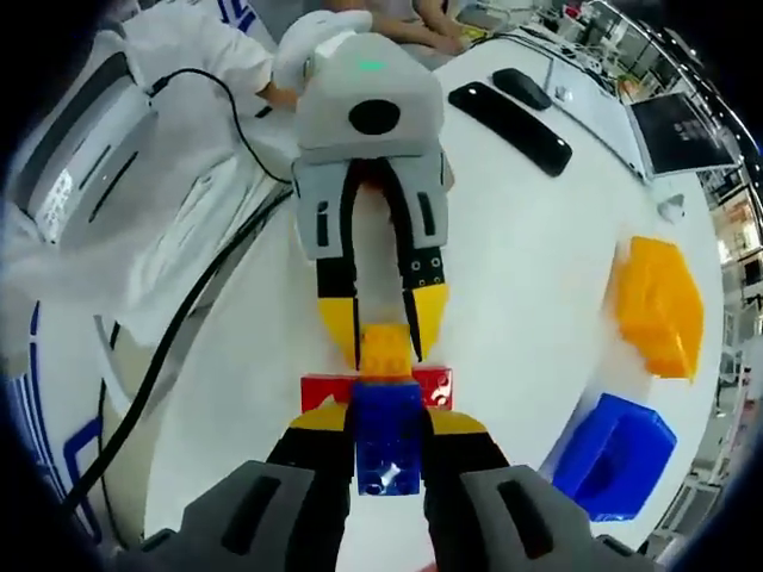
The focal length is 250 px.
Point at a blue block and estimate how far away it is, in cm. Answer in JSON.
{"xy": [386, 449], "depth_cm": 9.9}
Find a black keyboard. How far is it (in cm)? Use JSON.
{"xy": [525, 125], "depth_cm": 23.4}
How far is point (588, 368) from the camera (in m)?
0.19
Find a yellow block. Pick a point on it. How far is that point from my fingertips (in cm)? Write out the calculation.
Where the fingertips would meet: pixel (408, 390), depth ~ 12.8 cm
Yellow block: pixel (385, 349), depth ~ 14.8 cm
Ahead = object depth - fingertip depth = 14.8 - 12.8 = 2.0 cm
Right of the fingertips ~ -1.2 cm
Down from the fingertips ~ -1.8 cm
Total distance = sqrt(ahead**2 + right**2 + down**2) = sqrt(2.0**2 + (-1.2)**2 + (-1.8)**2) = 2.9 cm
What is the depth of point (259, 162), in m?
0.35
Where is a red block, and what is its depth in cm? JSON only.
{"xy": [320, 390], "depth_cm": 14.9}
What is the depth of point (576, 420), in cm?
17.6
